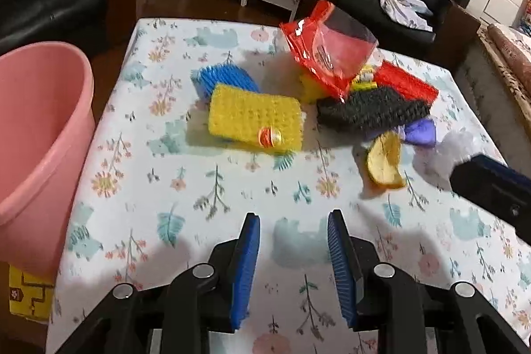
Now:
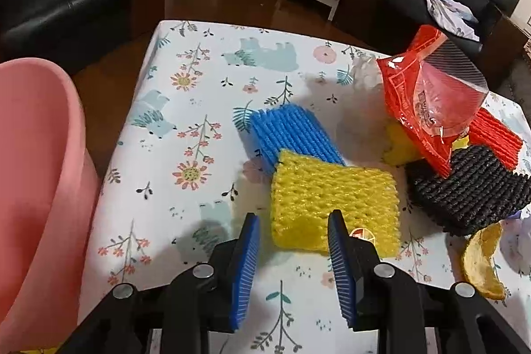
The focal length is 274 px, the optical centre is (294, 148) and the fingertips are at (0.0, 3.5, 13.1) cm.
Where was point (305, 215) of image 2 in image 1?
[230, 116]
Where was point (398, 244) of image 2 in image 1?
[301, 141]
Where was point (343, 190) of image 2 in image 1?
[258, 105]
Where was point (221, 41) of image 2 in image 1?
[183, 30]
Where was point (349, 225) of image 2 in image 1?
[261, 125]
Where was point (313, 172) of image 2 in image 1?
[237, 94]
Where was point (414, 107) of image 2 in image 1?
[314, 55]
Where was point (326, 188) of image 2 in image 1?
[246, 104]
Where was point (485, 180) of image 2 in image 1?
[382, 104]
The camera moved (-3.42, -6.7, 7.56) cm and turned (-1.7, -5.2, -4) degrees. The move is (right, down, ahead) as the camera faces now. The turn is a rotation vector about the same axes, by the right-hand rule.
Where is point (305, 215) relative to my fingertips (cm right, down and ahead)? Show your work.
Same point in image 1: (230, 116)
Lens distortion: small
Corrected for the turn = (230, 116) rotated by (1.7, 5.2, 4) degrees = (258, 105)
Disparity in y = 105 - 215 = -110 px
Pixels from centre = 105 - 148 = -43 px
Depth = (focal length × move down - pixels from centre × move ahead) / disparity = (274 × (-6.7) - (-43) × 7.56) / (-110) = (-1835.8 - (-325.08)) / (-110) = -1510.72 / (-110) = 13.7 cm
Right of the camera = (x - centre x) × depth / focal length = (305 - 294) × 13.7 / 274 = 0.5 cm
Down from the camera = (y - centre y) × depth / focal length = (215 - 148) × 13.7 / 274 = 3.4 cm
Offset = (right, down, depth) - fingertips = (0.5, 3.4, 13.7) - (0.0, 3.5, 13.1) = (0.5, -0.1, 0.6) cm
Would closing now pinch that exact spot? maybe
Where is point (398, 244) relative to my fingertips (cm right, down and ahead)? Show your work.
Same point in image 1: (301, 141)
Lens distortion: too large to triangulate
Depth ≈ 14.5 cm
Right of the camera ≈ 6.1 cm
Down from the camera ≈ 5.6 cm
Offset = (right, down, depth) - fingertips = (6.1, 5.6, 14.5) - (0.0, 3.5, 13.1) = (6.1, 2.1, 1.4) cm
Would closing now pinch that exact spot? no
